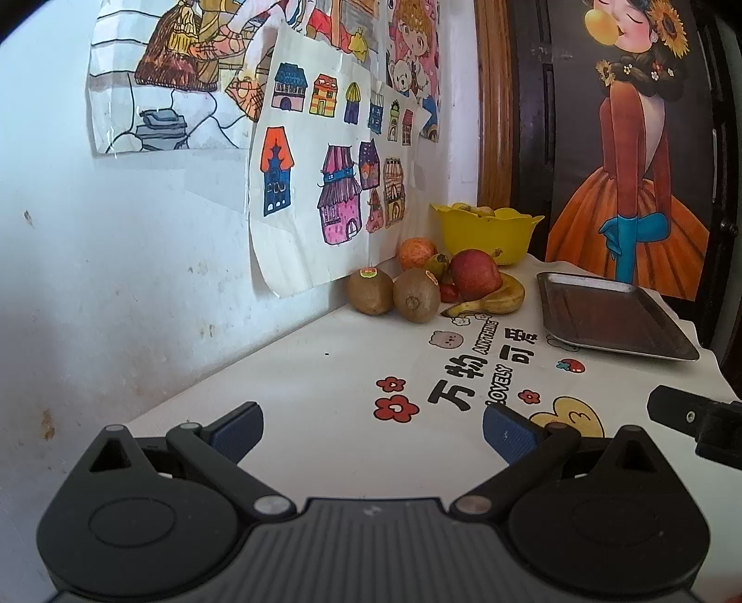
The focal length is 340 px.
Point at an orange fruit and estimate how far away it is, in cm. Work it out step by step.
Location: (416, 253)
Edges: (397, 255), (435, 249)
Size in pixels = √((435 − 397)² + (255 − 249)²) = 38 px
True size ≈ 5.9 cm
Distance from the camera = focal length × true size / size in pixels = 340 × 5.9 / 38 = 52.8 cm
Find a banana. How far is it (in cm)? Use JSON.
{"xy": [496, 299], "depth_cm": 38.4}
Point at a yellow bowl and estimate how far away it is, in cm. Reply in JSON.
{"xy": [485, 232], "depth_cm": 55.6}
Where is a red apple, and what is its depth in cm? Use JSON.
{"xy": [474, 274], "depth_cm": 40.3}
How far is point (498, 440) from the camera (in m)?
0.118
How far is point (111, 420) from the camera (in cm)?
17.7
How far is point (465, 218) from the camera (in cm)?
55.8
